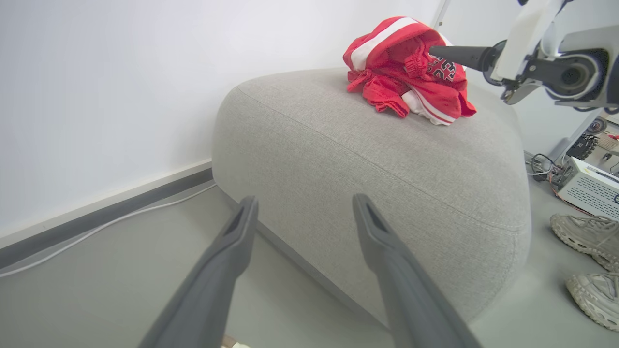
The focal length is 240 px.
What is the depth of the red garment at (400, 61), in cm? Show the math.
Real size ~ 16.3 cm
Endpoints: (389, 19), (415, 112)
Size in pixels = sqrt((415 - 389)**2 + (112 - 19)**2) = 97 px
Distance = focal length * real size / size in pixels = 240 * 16.3 / 97 = 40.3 cm
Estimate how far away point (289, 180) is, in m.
0.382
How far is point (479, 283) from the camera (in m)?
0.275
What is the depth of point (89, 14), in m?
0.337
